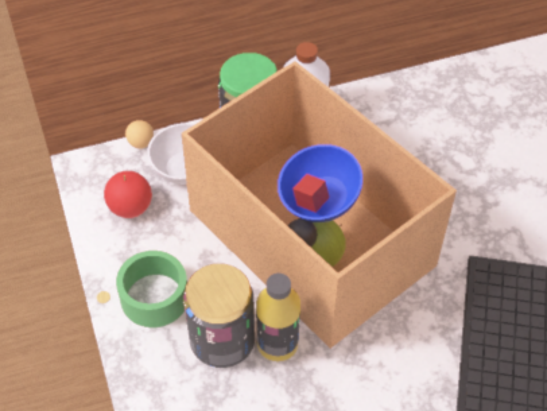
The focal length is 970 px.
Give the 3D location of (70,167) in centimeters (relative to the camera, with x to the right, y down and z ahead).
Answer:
(-30.7, -5.7, 146.5)

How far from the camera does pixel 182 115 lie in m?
1.998

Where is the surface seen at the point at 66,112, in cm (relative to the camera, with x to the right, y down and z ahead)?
(-40.2, -18.1, 188.5)

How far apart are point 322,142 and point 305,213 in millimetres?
165

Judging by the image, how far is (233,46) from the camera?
6.219ft

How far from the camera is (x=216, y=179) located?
127.3 cm

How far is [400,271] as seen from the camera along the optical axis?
1.275m

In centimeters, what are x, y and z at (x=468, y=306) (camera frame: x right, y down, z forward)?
(25.8, 13.4, 130.5)

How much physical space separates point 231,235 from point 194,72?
25.83 inches

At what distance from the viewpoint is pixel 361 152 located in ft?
4.406

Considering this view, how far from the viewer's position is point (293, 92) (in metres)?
1.397

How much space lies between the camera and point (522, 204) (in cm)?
142.5

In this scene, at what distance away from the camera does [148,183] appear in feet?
4.558

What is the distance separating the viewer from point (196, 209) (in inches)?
54.85
